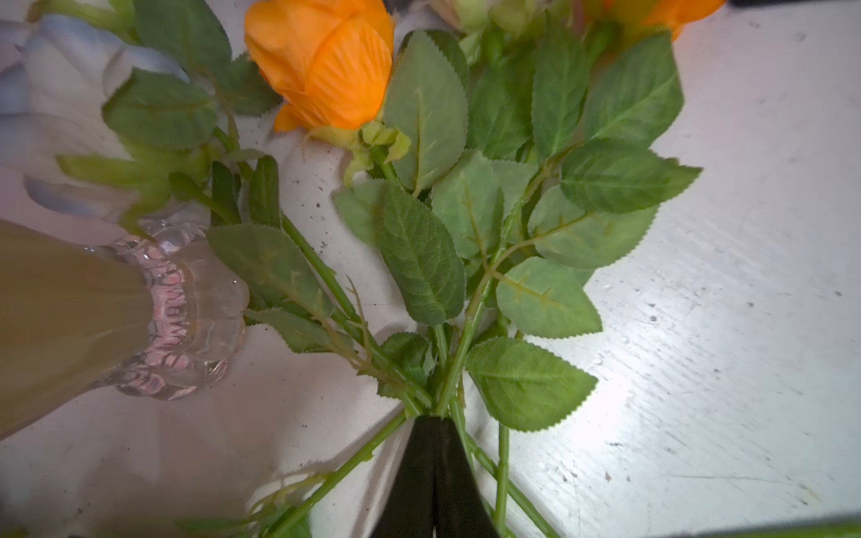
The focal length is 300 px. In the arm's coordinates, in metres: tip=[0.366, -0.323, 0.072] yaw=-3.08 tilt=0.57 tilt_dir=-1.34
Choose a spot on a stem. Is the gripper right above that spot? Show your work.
Stem: at (342, 469)
Going straight down, the gripper lands at: (431, 434)
Offset right in the picture ≈ -0.051 m
Offset up in the picture ≈ -0.041 m
Picture right, in the arm's axes = (cos(yaw), sin(yaw)) = (cos(-3.08), sin(-3.08)) = (-0.998, -0.062)
Picture up, in the arm's axes = (-sin(yaw), cos(yaw)) = (0.062, -0.998)
Move = offset right * picture right + offset up * picture up = -0.051 * (-0.998, -0.062) + (-0.041) * (0.062, -0.998) = (0.048, 0.044) m
Target = tip + move = (0.366, -0.323) + (0.048, 0.044) = (0.414, -0.279) m
Distance to move = sqrt(0.048^2 + 0.044^2) = 0.065 m
Lined up (within 0.02 m)? 0.065 >= 0.02, so no
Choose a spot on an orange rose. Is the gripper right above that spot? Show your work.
Orange rose: at (321, 45)
Going straight down, the gripper lands at: (431, 434)
Offset right in the picture ≈ -0.047 m
Offset up in the picture ≈ 0.137 m
Picture right, in the arm's axes = (cos(yaw), sin(yaw)) = (cos(-3.08), sin(-3.08)) = (-0.998, -0.062)
Picture up, in the arm's axes = (-sin(yaw), cos(yaw)) = (0.062, -0.998)
Move = offset right * picture right + offset up * picture up = -0.047 * (-0.998, -0.062) + 0.137 * (0.062, -0.998) = (0.055, -0.134) m
Target = tip + move = (0.366, -0.323) + (0.055, -0.134) = (0.421, -0.457) m
Distance to move = sqrt(0.055^2 + (-0.134)^2) = 0.145 m
Lined up (within 0.02 m)? 0.145 >= 0.02, so no
